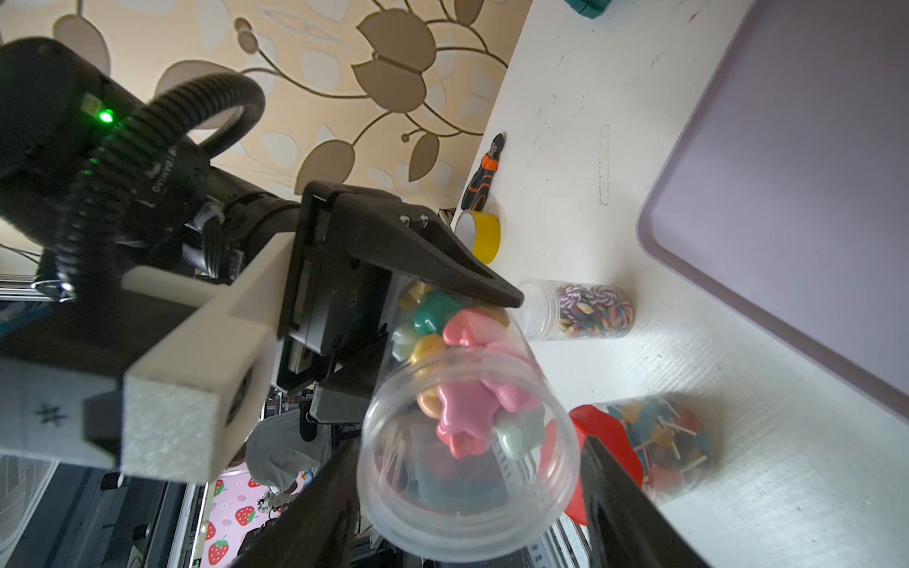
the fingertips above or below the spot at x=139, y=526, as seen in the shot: above
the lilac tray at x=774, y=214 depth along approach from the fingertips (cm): 16.2
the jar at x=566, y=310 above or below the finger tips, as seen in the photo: above
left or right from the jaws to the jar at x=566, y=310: right
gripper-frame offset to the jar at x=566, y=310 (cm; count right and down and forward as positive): [+9.2, +6.5, +18.3]
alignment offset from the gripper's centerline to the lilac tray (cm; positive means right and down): [+22.1, -2.4]
